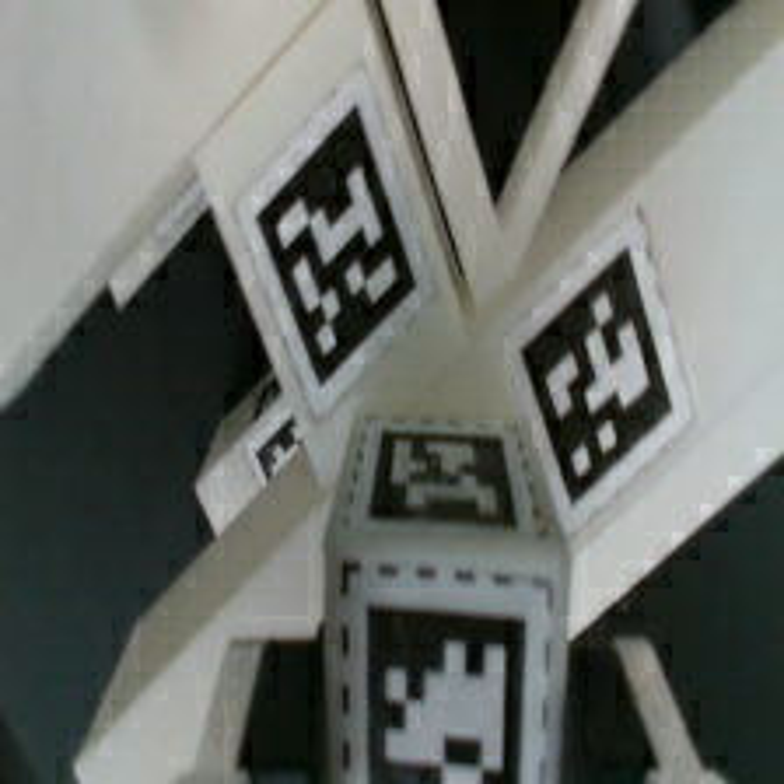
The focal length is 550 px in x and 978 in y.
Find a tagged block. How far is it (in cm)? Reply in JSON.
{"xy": [446, 635], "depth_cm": 6.6}
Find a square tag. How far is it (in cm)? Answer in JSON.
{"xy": [327, 225], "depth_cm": 9.3}
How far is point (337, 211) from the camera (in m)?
0.093
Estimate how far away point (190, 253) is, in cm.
19.4
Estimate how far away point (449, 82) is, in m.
0.096
